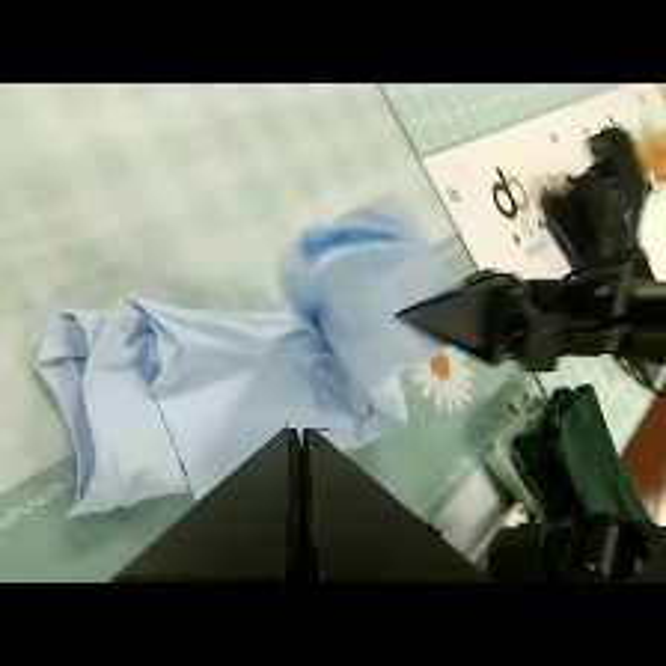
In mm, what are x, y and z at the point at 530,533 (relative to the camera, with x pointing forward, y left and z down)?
(783, -242, 208)

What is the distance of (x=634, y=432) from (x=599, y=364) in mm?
122

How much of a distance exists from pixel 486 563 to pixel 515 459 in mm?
136

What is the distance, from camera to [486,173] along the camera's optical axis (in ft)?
3.571

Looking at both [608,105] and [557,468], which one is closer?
[557,468]

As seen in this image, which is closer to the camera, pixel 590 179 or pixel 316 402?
pixel 316 402

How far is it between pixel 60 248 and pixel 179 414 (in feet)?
0.567

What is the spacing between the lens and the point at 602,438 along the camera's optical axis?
0.908 metres

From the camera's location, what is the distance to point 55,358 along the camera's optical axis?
22.32 inches

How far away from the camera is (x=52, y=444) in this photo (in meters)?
0.545

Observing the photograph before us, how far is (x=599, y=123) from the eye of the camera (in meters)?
1.433

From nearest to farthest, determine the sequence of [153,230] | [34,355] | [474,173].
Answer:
[34,355], [153,230], [474,173]

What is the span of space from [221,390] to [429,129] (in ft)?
1.864

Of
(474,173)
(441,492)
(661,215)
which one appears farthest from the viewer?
(661,215)

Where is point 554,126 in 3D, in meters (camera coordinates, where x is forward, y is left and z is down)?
(1.296, -0.443, -0.397)

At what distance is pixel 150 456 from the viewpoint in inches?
23.43

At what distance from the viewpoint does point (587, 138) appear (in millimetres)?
1372

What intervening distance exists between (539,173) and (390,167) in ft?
1.283

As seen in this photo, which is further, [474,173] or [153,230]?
[474,173]

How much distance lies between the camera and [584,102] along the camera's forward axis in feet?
4.647

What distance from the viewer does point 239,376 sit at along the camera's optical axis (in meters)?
0.679

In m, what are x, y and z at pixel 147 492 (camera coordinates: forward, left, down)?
(0.585, 0.133, 0.121)

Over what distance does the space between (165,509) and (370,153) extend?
538mm
